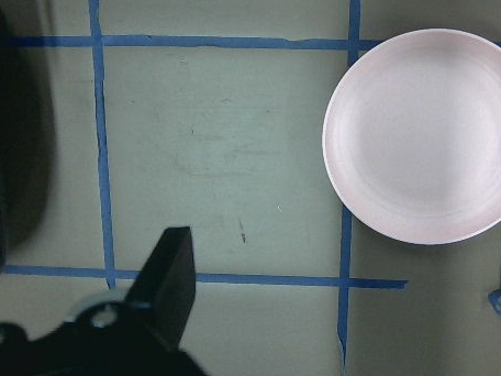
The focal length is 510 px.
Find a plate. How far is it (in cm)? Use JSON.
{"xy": [433, 135], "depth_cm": 48.3}
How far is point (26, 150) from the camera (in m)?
0.50
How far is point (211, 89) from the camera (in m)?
0.49
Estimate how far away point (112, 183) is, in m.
0.51
